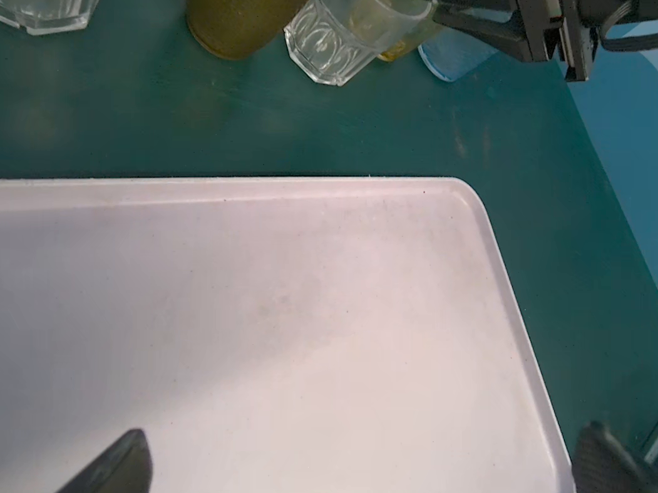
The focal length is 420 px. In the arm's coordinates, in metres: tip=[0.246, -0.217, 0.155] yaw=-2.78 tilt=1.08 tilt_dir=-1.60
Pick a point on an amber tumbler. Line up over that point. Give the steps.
Amber tumbler: pixel (239, 1)
Where the gripper would land: (180, 446)
Offset right in the image ≈ -0.024 m, after correcting for the viewing angle (in raw pixels, the point is right of the landing spot)
Offset up in the image ≈ 0.199 m
Image right, in the arm's axes = (cos(yaw), sin(yaw)) = (cos(-2.78), sin(-2.78)) = (-0.935, -0.354)
Image up, in the arm's axes = (-sin(yaw), cos(yaw)) = (0.354, -0.935)
Move = offset right × image right + offset up × image up = -0.024 × (-0.935, -0.354) + 0.199 × (0.354, -0.935) = (0.093, -0.178) m
Goal = tip + move = (0.246, -0.217) + (0.093, -0.178) = (0.339, -0.395) m
Length of the move = √(0.093² + (-0.178)²) = 0.201 m
Lined up before moving (within 0.02 m)? 0.201 ≥ 0.02, so no
